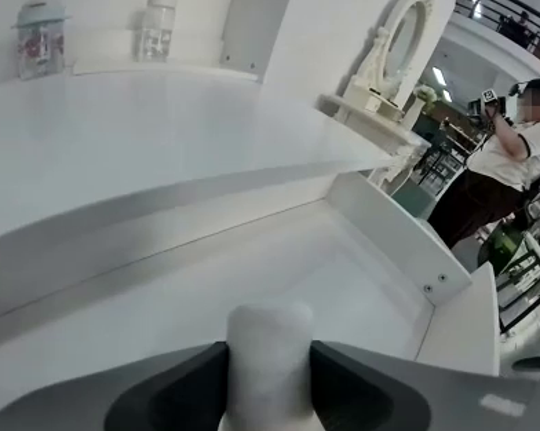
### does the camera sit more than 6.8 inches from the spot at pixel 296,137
Yes.

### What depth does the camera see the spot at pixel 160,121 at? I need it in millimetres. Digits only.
158

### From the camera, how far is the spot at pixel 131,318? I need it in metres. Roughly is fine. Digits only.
0.15

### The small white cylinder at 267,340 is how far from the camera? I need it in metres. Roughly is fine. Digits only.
0.08

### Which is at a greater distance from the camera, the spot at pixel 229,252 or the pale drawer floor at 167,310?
spot at pixel 229,252

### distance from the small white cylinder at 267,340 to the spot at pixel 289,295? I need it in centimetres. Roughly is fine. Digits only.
15

